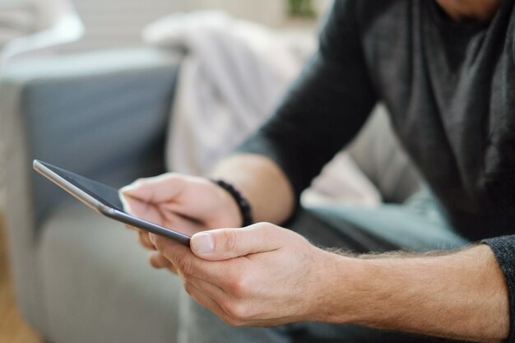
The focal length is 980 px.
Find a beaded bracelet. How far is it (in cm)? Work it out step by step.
Position in the image: (238, 201)
Opposite edges: (219, 179), (253, 222)
Size in pixels = √((253 - 219)² + (222 - 179)²) = 55 px
True size ≈ 5.5 cm
Depth = focal length × true size / size in pixels = 980 × 5.5 / 55 = 98.0 cm
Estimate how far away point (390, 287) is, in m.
0.782
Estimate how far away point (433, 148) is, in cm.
95.8
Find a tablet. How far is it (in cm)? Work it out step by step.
Position in the image: (103, 199)
Opposite edges: (34, 163), (188, 245)
Size in pixels = √((188 - 34)² + (245 - 163)²) = 174 px
True size ≈ 13.1 cm
Depth = focal length × true size / size in pixels = 980 × 13.1 / 174 = 73.8 cm
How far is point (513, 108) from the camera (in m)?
0.843
